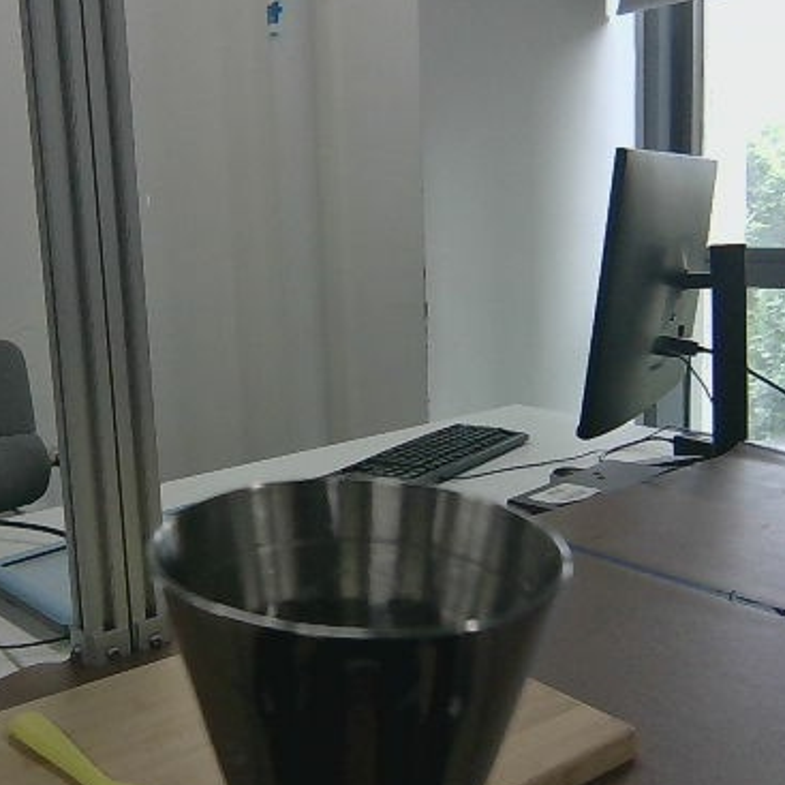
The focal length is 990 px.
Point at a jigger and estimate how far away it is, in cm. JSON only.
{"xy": [330, 644], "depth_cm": 9.6}
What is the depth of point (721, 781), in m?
0.516
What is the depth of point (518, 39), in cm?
262.7
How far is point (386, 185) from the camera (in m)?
2.553
